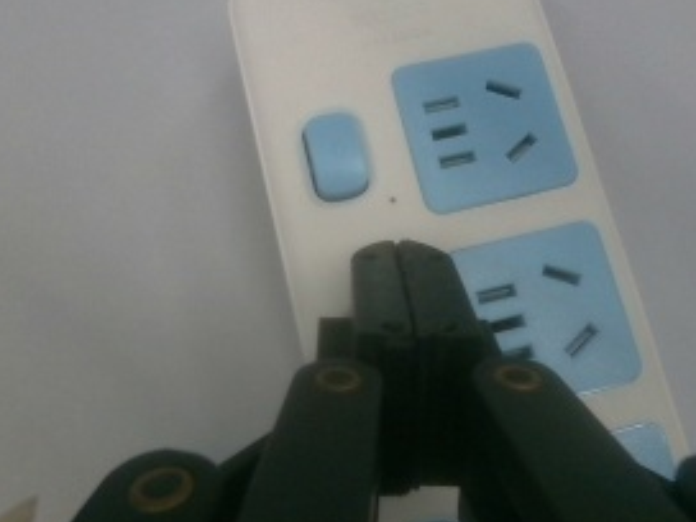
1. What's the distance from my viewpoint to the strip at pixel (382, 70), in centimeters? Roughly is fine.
Approximately 12 cm.
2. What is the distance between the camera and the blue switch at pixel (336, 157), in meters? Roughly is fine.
Estimated at 0.11 m.
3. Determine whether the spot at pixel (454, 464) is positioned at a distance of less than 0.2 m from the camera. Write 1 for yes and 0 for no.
1
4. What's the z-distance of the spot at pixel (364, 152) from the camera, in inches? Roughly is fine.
Maybe 5 in.
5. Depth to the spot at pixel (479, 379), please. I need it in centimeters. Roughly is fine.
It's roughly 7 cm from the lens.
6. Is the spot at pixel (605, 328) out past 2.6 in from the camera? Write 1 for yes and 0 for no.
1
